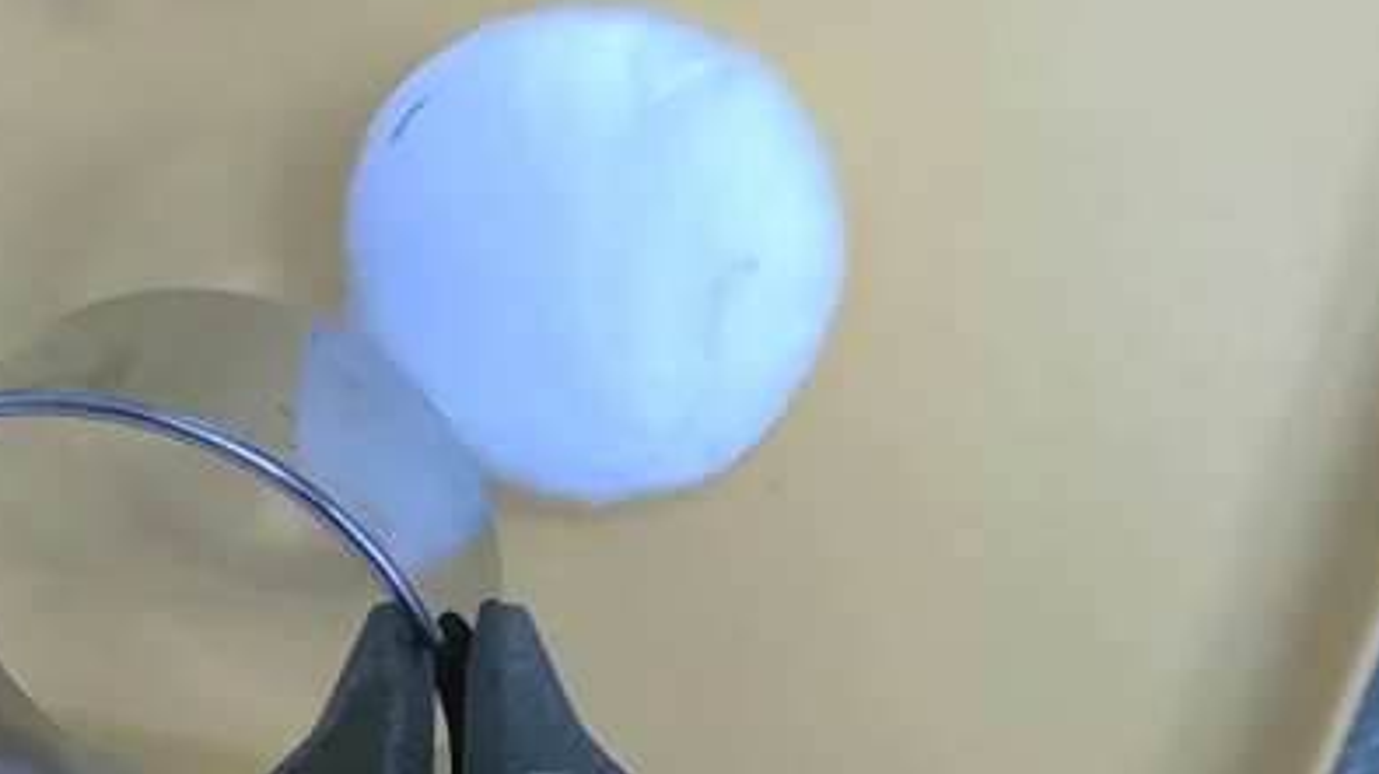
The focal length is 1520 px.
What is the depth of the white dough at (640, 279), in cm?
18.4
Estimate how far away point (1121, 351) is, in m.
0.187
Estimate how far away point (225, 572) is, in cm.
21.9
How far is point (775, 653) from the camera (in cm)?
20.9
